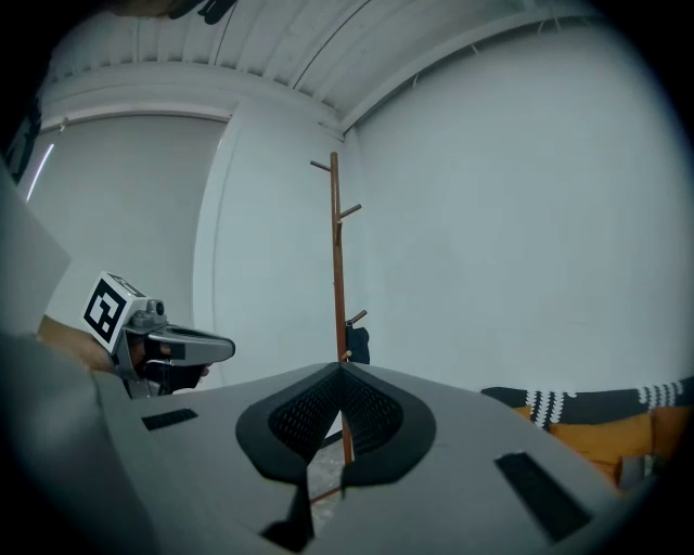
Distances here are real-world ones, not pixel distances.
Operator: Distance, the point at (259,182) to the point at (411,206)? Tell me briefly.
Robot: Roughly 36.3 inches in a straight line.
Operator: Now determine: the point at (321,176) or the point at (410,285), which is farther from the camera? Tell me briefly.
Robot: That would be the point at (321,176).
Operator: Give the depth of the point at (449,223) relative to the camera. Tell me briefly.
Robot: Roughly 29.1 inches from the viewpoint.
